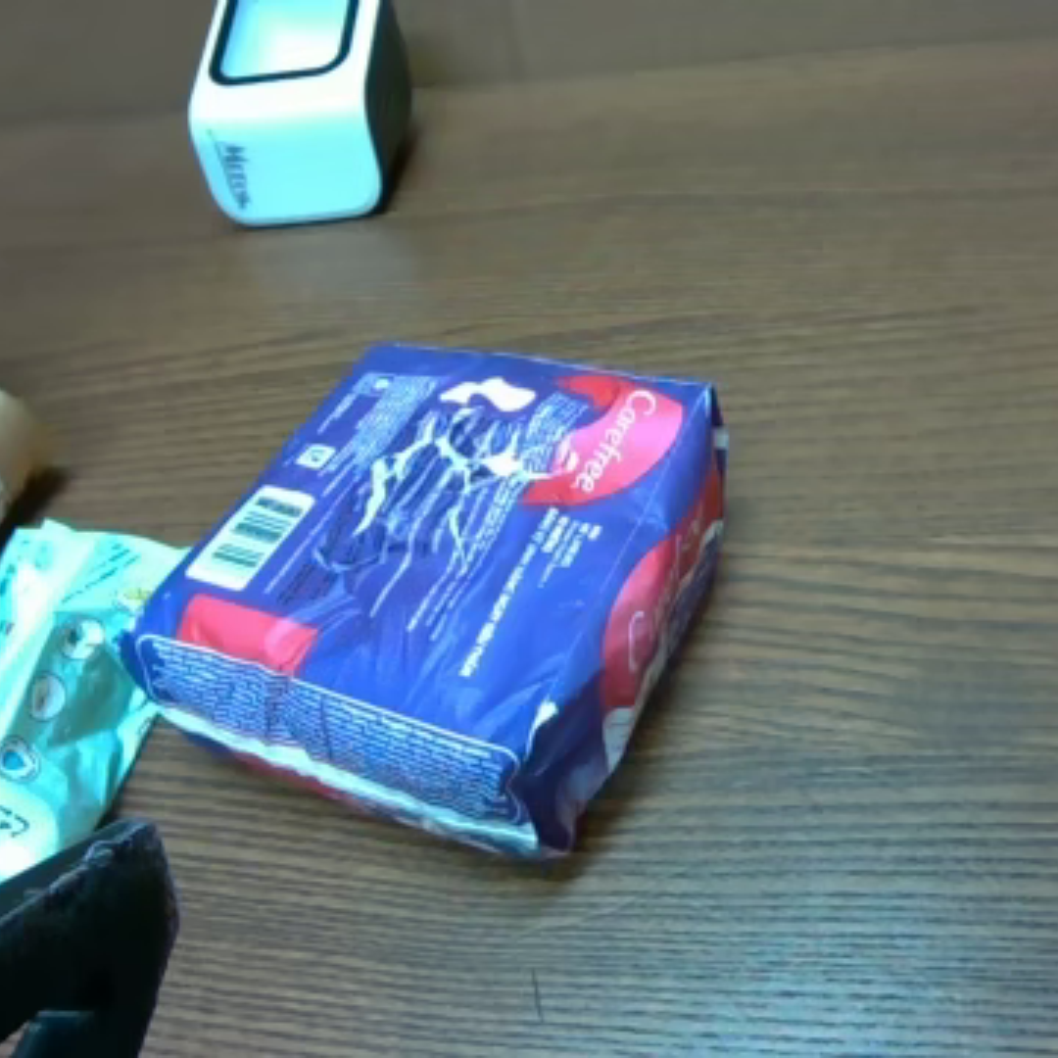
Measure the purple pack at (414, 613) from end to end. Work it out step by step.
Actual size ≈ 13.0 cm
Edge pixels: (323, 790), (545, 363)
Size in the image = √((545 - 323)² + (790 - 363)²) = 481 px
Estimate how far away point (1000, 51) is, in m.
0.52
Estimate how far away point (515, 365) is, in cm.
28.1
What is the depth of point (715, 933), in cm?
21.7
